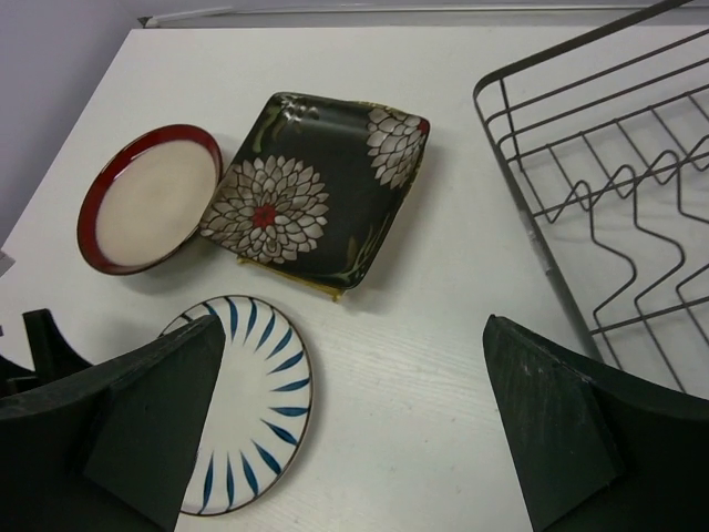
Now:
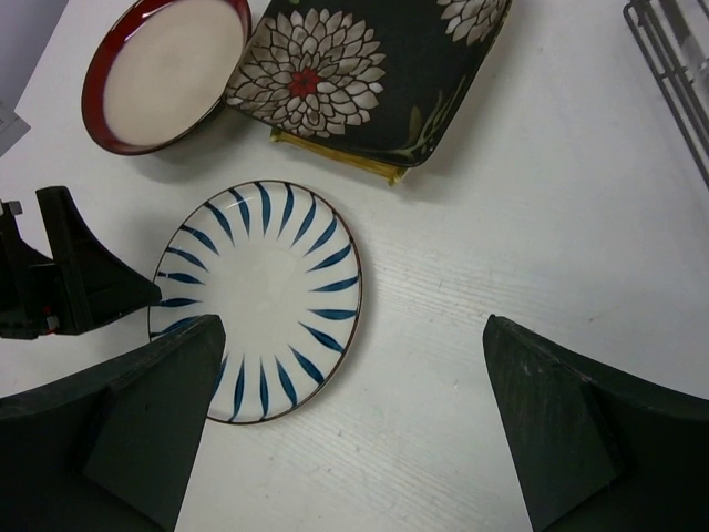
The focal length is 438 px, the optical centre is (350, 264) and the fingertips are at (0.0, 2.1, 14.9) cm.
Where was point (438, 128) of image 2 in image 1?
[368, 256]
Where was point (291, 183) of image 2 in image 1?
[254, 298]
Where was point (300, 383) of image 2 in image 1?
[261, 474]
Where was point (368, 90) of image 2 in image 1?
[315, 222]
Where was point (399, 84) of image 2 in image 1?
[339, 218]
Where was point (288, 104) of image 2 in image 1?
[251, 234]
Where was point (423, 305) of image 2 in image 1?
[365, 401]
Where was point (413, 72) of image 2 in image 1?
[350, 209]
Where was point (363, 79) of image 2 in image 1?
[312, 213]
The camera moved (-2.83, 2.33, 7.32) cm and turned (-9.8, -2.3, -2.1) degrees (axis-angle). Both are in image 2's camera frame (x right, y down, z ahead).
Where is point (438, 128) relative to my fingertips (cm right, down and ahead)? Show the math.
Match in image 1: (368, 256)
Lens distortion: small
Without the rotation = (368, 256) rotated by (9.8, 2.3, 2.1) degrees = (388, 181)
Shift in y = 181 - 128 = 53 px
Pixels from centre = 181 - 264 = -83 px
Depth = (focal length * move down - pixels from centre * move ahead) / shift = (438 * 2.33 - (-83) * 7.32) / 53 = (1020.54 - (-607.56)) / 53 = 1628.1 / 53 = 30.7 cm
Right of the camera = (x - centre x) * depth / focal length = (438 - 350) * 30.7 / 438 = 6.2 cm
Down from the camera = (y - centre y) * depth / focal length = (128 - 264) * 30.7 / 438 = -9.5 cm
From the fingertips = (right, down, depth) - fingertips = (6.2, -9.5, 30.7) - (0.0, 2.1, 14.9) = (6.2, -11.6, 15.8) cm
Between the fingers? no
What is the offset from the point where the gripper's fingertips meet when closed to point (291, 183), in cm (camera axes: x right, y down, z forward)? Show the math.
Match in image 1: (254, 298)
Lens distortion: small
Without the rotation = (254, 298) rotated by (9.8, 2.3, 2.1) degrees = (272, 220)
Shift in y = 220 - 183 = 37 px
Pixels from centre = 220 - 264 = -44 px
Depth = (focal length * move down - pixels from centre * move ahead) / shift = (438 * 2.33 - (-44) * 7.32) / 37 = (1020.54 - (-322.08)) / 37 = 1342.62 / 37 = 36.3 cm
Right of the camera = (x - centre x) * depth / focal length = (291 - 350) * 36.3 / 438 = -4.9 cm
Down from the camera = (y - centre y) * depth / focal length = (183 - 264) * 36.3 / 438 = -6.7 cm
From the fingertips = (right, down, depth) - fingertips = (-4.9, -6.7, 36.3) - (0.0, 2.1, 14.9) = (-4.9, -8.8, 21.4) cm
Between the fingers? no
